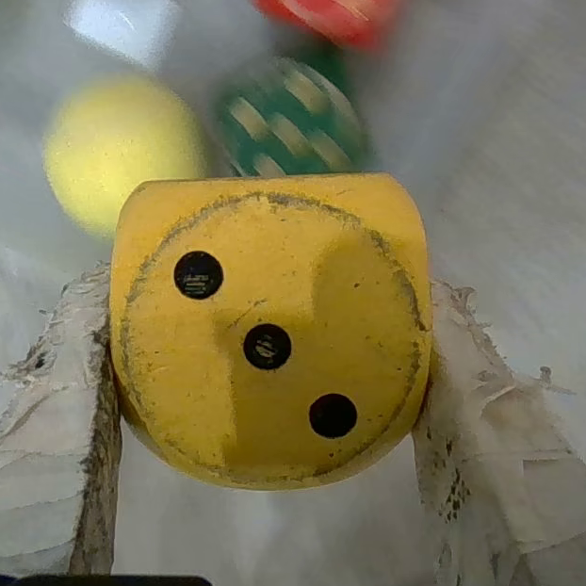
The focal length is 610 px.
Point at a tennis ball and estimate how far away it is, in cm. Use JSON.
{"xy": [122, 151], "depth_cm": 21.7}
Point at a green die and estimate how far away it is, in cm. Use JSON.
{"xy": [288, 122], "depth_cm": 20.4}
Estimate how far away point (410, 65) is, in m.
0.24
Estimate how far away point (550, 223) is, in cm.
24.7
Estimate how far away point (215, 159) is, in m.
0.25
